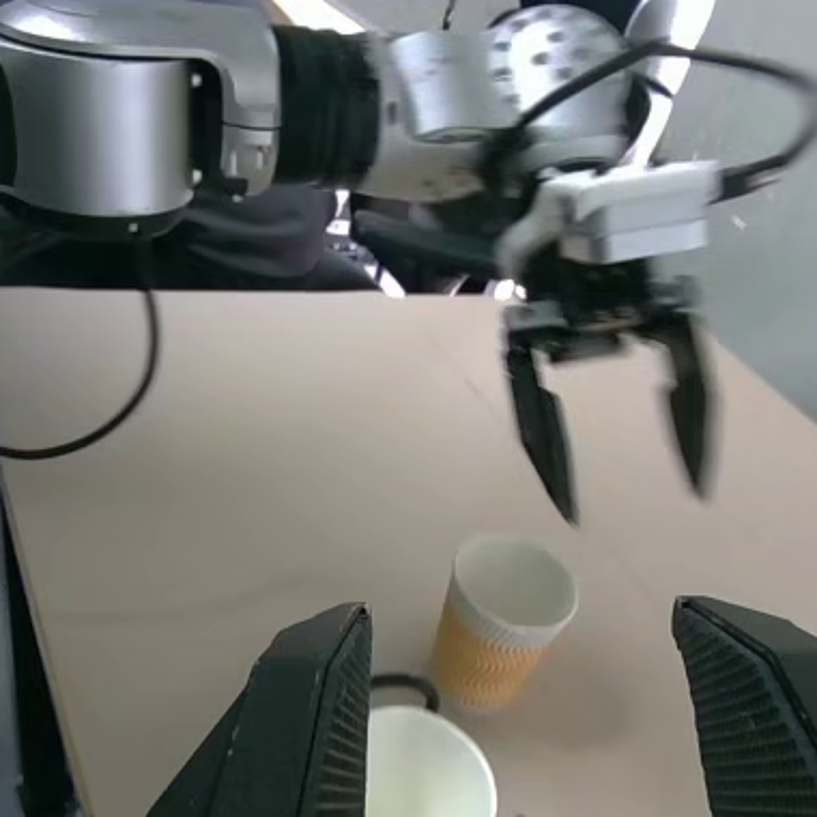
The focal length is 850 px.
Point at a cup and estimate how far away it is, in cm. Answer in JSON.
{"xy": [512, 596], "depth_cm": 45.4}
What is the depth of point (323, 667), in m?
0.081
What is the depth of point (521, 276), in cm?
34.9
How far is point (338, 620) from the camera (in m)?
0.093
